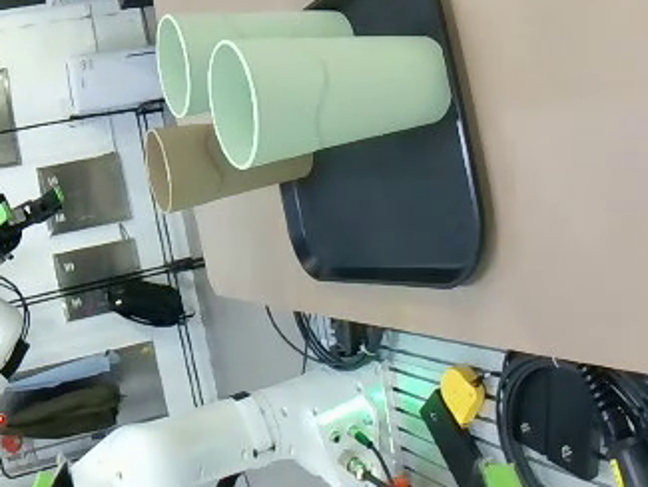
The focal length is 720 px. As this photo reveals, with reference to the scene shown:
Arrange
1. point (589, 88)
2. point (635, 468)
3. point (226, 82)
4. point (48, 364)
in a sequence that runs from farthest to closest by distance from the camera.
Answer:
point (48, 364)
point (635, 468)
point (226, 82)
point (589, 88)

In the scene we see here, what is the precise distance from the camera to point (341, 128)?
1.572 ft

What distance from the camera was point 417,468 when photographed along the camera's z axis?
3.148ft

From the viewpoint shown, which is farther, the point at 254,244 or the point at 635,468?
the point at 254,244

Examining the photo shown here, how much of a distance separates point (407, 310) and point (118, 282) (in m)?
3.763

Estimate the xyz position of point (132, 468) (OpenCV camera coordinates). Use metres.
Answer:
(-0.242, 0.287, 0.874)

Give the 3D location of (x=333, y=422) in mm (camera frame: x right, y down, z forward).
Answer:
(16, 250, 996)

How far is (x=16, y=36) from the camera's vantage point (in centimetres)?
407.4

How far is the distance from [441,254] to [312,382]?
51.0 cm

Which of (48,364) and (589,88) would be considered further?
(48,364)

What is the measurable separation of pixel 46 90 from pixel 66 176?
21.69 inches

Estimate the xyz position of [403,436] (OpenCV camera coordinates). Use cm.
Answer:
(11.3, 26.4, 97.6)

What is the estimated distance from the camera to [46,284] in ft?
13.308

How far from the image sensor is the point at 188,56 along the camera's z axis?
53.5 cm

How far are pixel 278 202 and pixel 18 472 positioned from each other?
3737 millimetres

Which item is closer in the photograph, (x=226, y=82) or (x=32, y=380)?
(x=226, y=82)

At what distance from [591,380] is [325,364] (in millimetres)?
521

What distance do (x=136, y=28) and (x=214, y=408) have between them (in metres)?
3.850

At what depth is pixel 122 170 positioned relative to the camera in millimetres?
4286

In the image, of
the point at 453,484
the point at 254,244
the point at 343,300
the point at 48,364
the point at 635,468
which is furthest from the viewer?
the point at 48,364

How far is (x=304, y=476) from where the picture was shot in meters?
3.639

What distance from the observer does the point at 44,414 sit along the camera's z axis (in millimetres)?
3808

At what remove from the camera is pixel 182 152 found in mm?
663
